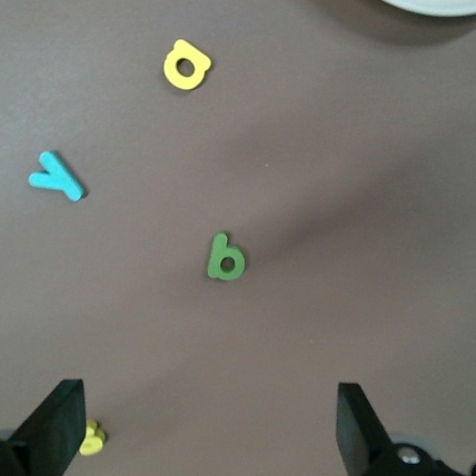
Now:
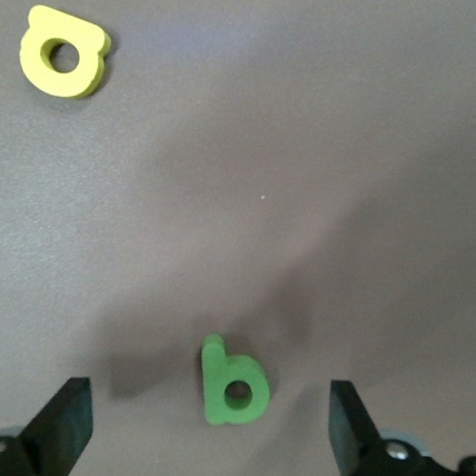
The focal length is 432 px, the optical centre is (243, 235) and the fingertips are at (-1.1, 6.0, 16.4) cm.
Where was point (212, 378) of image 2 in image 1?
[215, 253]
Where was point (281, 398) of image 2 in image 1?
[250, 272]
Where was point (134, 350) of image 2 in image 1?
[175, 230]
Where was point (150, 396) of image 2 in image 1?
[179, 256]
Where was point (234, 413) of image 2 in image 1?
[223, 273]
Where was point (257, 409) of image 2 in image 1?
[236, 274]
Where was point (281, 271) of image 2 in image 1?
[266, 205]
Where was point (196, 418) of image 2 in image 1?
[202, 272]
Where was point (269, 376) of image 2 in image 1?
[247, 258]
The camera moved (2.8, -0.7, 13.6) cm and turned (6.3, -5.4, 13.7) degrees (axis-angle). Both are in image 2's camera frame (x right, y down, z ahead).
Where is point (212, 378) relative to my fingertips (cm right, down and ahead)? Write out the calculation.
Match in image 1: (215, 253)
Lens distortion: small
Without the rotation = (215, 253) rotated by (-6.3, 5.4, -13.7) degrees = (266, 302)
Parallax in y = 302 - 378 = -76 px
Pixels from centre = 302 - 235 = 67 px
Depth = (focal length * move down - pixels from centre * move ahead) / parallax = (432 * (-0.7) - 67 * 13.6) / (-76) = (-302.4 - 911.2) / (-76) = -1213.6 / (-76) = 16.0 cm
Right of the camera = (x - centre x) * depth / focal length = (212 - 243) * 16.0 / 432 = -1.1 cm
Down from the camera = (y - centre y) * depth / focal length = (378 - 235) * 16.0 / 432 = 5.3 cm
Offset = (right, down, depth) - fingertips = (-1.1, 5.3, 16.0) - (-1.1, 6.0, 16.4) = (0.0, -0.7, -0.4) cm
Would closing now pinch that exact spot? yes
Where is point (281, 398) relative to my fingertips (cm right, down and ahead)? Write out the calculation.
Match in image 1: (250, 272)
Lens distortion: small
Without the rotation = (250, 272) rotated by (-6.3, 5.4, -13.7) degrees = (306, 313)
Parallax in y = 313 - 398 = -85 px
Pixels from centre = 313 - 235 = 78 px
Depth = (focal length * move down - pixels from centre * move ahead) / parallax = (432 * (-0.7) - 78 * 13.6) / (-85) = (-302.4 - 1060.8) / (-85) = -1363.2 / (-85) = 16.0 cm
Right of the camera = (x - centre x) * depth / focal length = (281 - 243) * 16.0 / 432 = 1.4 cm
Down from the camera = (y - centre y) * depth / focal length = (398 - 235) * 16.0 / 432 = 6.0 cm
Offset = (right, down, depth) - fingertips = (1.4, 6.0, 16.0) - (-1.1, 6.0, 16.4) = (2.5, 0.0, -0.4) cm
Would closing now pinch that exact spot? maybe
